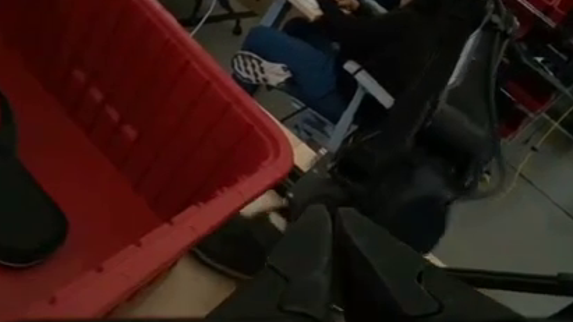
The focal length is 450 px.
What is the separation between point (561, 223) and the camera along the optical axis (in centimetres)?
426.3

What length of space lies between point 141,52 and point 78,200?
0.18 m

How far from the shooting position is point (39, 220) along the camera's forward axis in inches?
18.18

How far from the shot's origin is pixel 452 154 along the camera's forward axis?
0.47m

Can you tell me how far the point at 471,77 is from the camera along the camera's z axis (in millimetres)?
498

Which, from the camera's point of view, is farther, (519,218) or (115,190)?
(519,218)

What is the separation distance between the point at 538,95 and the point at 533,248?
1281 millimetres

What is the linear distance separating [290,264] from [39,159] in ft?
1.75

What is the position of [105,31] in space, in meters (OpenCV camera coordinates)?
(-0.209, -0.149, 0.518)

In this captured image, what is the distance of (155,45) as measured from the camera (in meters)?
0.50

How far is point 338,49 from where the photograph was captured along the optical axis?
197.8cm

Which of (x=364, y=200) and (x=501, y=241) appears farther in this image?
(x=501, y=241)

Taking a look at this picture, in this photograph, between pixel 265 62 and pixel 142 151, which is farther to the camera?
pixel 265 62

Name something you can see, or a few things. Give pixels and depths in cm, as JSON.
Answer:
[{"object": "chair", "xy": [370, 85], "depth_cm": 181.8}]

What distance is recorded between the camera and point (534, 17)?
363.8cm

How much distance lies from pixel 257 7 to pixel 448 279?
377.3cm

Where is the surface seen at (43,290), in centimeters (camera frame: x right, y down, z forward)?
(-23.1, 12.4, 43.1)

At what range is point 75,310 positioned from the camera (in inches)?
9.58
